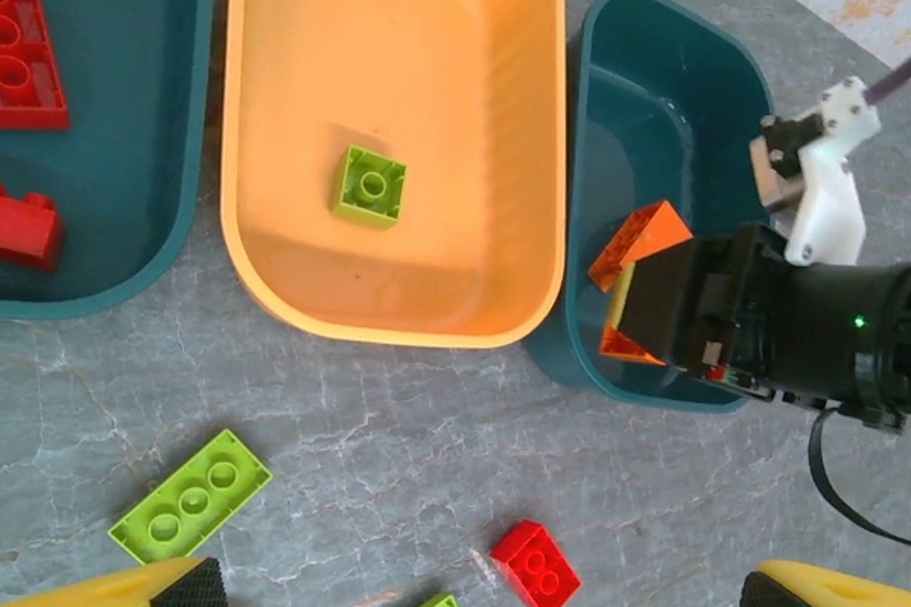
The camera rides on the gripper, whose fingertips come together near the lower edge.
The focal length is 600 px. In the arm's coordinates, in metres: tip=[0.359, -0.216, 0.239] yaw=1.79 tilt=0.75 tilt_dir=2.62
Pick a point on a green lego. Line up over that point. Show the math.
Green lego: pixel (180, 516)
Going straight down, the gripper lands at: (243, 474)
Gap right in the picture ≈ -0.026 m
Gap up in the picture ≈ -0.018 m
Picture right, in the arm's axes = (cos(yaw), sin(yaw)) = (cos(1.79), sin(1.79)) = (-0.217, 0.976)
Picture up, in the arm's axes = (-sin(yaw), cos(yaw)) = (-0.976, -0.217)
Move = gap right × picture right + gap up × picture up = -0.026 × (-0.217, 0.976) + (-0.018) × (-0.976, -0.217) = (0.023, -0.021) m
Target = tip + move = (0.359, -0.216) + (0.023, -0.021) = (0.382, -0.237) m
Length of the move = √(0.023² + (-0.021)²) = 0.031 m
Lined up before moving (within 0.02 m)? 0.031 ≥ 0.02, so no
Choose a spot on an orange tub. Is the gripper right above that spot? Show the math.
Orange tub: pixel (446, 87)
Going straight down, the gripper lands at: (243, 474)
Gap right in the picture ≈ 0.110 m
Gap up in the picture ≈ 0.217 m
Picture right, in the arm's axes = (cos(yaw), sin(yaw)) = (cos(1.79), sin(1.79)) = (-0.217, 0.976)
Picture up, in the arm's axes = (-sin(yaw), cos(yaw)) = (-0.976, -0.217)
Move = gap right × picture right + gap up × picture up = 0.110 × (-0.217, 0.976) + 0.217 × (-0.976, -0.217) = (-0.236, 0.060) m
Target = tip + move = (0.359, -0.216) + (-0.236, 0.060) = (0.123, -0.156) m
Length of the move = √((-0.236)² + 0.060²) = 0.244 m
Lined up (within 0.02 m)? 0.244 ≥ 0.02, so no
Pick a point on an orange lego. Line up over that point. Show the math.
Orange lego: pixel (653, 228)
Going straight down, the gripper lands at: (243, 474)
Gap right in the picture ≈ 0.240 m
Gap up in the picture ≈ 0.141 m
Picture right, in the arm's axes = (cos(yaw), sin(yaw)) = (cos(1.79), sin(1.79)) = (-0.217, 0.976)
Picture up, in the arm's axes = (-sin(yaw), cos(yaw)) = (-0.976, -0.217)
Move = gap right × picture right + gap up × picture up = 0.240 × (-0.217, 0.976) + 0.141 × (-0.976, -0.217) = (-0.190, 0.204) m
Target = tip + move = (0.359, -0.216) + (-0.190, 0.204) = (0.169, -0.012) m
Length of the move = √((-0.190)² + 0.204²) = 0.279 m
Lined up before moving (within 0.02 m)? 0.279 ≥ 0.02, so no
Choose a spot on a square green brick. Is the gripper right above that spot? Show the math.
Square green brick: pixel (368, 186)
Going straight down, the gripper lands at: (243, 474)
Gap right in the picture ≈ 0.058 m
Gap up in the picture ≈ 0.145 m
Picture right, in the arm's axes = (cos(yaw), sin(yaw)) = (cos(1.79), sin(1.79)) = (-0.217, 0.976)
Picture up, in the arm's axes = (-sin(yaw), cos(yaw)) = (-0.976, -0.217)
Move = gap right × picture right + gap up × picture up = 0.058 × (-0.217, 0.976) + 0.145 × (-0.976, -0.217) = (-0.154, 0.025) m
Target = tip + move = (0.359, -0.216) + (-0.154, 0.025) = (0.205, -0.191) m
Length of the move = √((-0.154)² + 0.025²) = 0.156 m
Lined up (within 0.02 m)? 0.156 ≥ 0.02, so no
